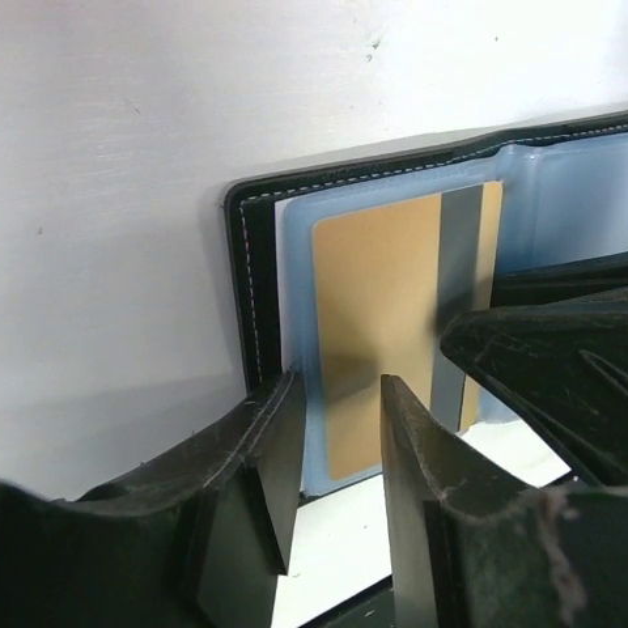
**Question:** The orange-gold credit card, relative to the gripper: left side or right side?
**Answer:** Right

